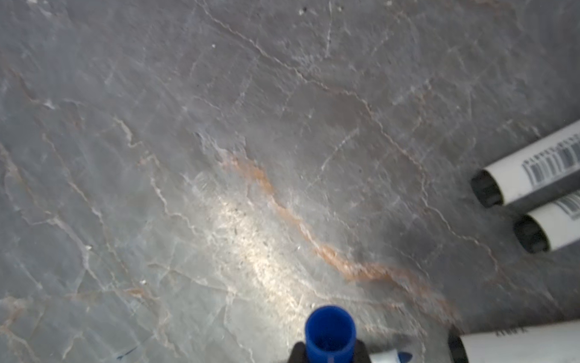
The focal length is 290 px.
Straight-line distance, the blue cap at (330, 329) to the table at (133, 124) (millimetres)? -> 124 mm
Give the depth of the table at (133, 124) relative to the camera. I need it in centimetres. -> 14.5 cm
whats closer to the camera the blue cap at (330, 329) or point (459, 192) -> the blue cap at (330, 329)
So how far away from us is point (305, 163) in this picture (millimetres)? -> 123 mm
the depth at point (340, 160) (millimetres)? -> 119 mm
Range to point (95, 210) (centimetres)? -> 15.7 cm
